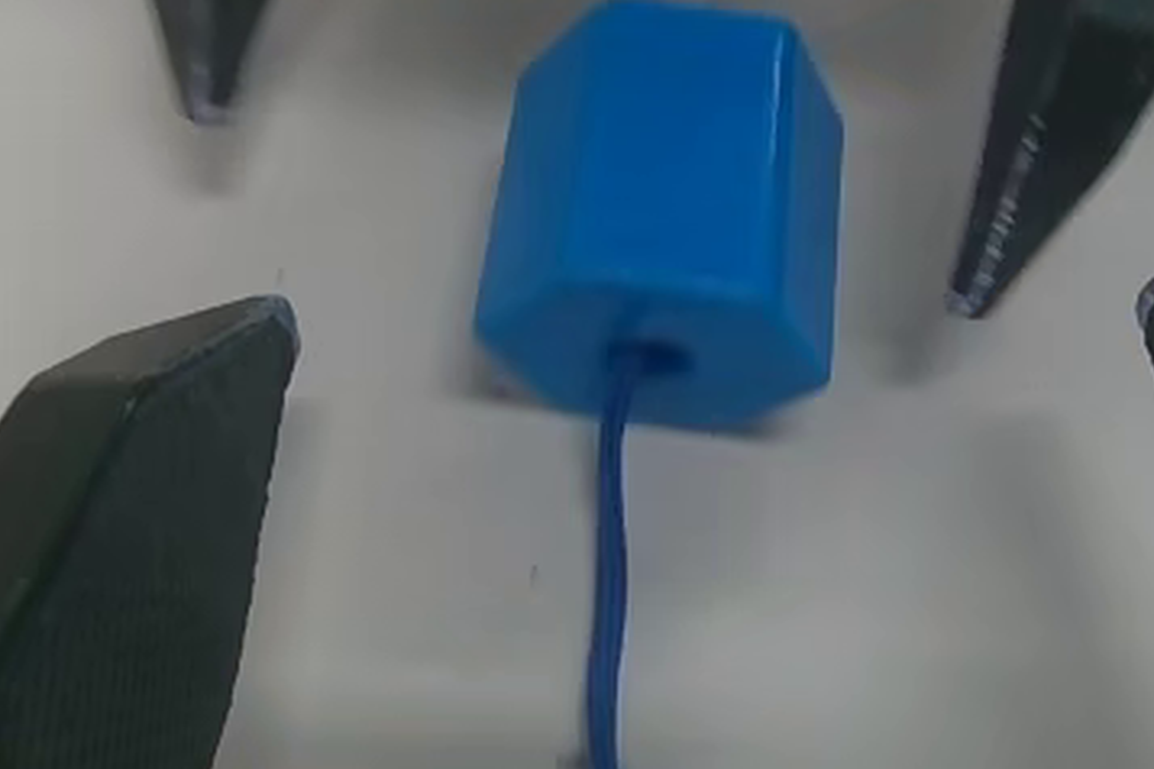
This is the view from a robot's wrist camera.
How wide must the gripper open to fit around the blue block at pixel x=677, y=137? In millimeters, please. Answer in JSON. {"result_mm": 31}
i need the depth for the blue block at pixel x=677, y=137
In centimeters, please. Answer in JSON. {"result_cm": 11.0}
